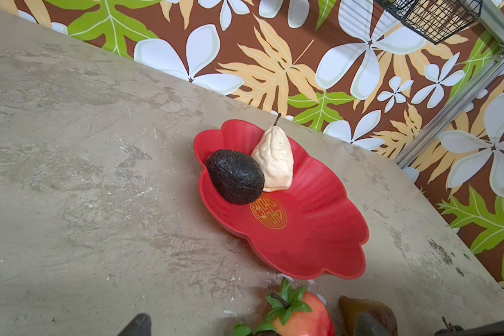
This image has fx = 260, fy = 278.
Query: In the camera's frame, what displacement brings the beige pear at pixel (271, 153) to where the brownish fruit at pixel (354, 306) is? Give left/right, up/down and forward/back. Answer in centimeters.
Result: right 8.6, down 16.3, back 6.7
Query: gripper needs to line up with the dark avocado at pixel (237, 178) — move left or right?
Result: left
Query: As pictured, is the red scalloped fruit bowl at pixel (302, 227) to the right or the left of the gripper fingers?
Result: right
Query: In the image, does the red scalloped fruit bowl at pixel (302, 227) appear up or down from the beige pear?
Result: down
